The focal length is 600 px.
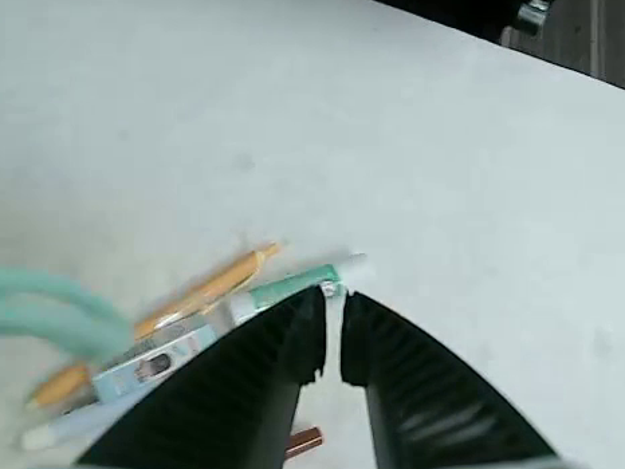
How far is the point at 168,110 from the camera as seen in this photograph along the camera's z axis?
1.281ft

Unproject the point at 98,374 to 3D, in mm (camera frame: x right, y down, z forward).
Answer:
(-106, 70, 317)

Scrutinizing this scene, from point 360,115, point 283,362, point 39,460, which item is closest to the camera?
point 283,362

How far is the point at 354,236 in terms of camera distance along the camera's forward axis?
0.379 meters

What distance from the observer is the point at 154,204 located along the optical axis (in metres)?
0.363

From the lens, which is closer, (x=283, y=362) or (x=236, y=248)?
(x=283, y=362)

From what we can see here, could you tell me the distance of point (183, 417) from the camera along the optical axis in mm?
97

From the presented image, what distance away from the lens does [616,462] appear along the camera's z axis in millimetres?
353

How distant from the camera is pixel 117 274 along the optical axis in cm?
34.3

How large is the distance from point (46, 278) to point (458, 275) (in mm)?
237

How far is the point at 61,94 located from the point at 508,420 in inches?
14.20

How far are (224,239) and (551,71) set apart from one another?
0.293m

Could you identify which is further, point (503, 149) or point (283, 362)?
point (503, 149)

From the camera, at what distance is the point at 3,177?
0.355m

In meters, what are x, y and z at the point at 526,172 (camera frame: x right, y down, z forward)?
(0.154, -0.045, 0.423)

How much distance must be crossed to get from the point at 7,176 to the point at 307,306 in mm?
287

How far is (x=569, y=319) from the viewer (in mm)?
383
